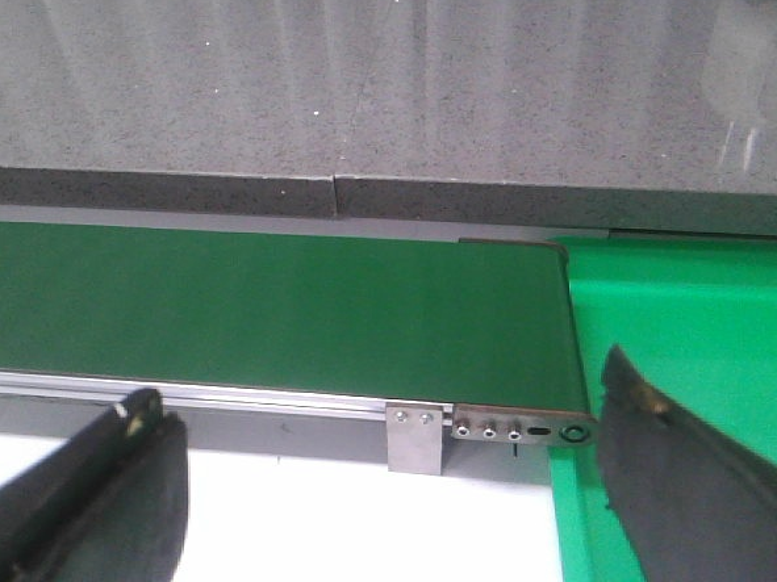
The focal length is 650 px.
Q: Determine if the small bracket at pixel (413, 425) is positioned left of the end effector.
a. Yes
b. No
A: b
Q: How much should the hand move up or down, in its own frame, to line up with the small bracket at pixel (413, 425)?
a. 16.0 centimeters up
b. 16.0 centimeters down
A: b
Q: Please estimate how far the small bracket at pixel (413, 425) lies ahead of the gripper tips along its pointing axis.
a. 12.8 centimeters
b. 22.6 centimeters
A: b
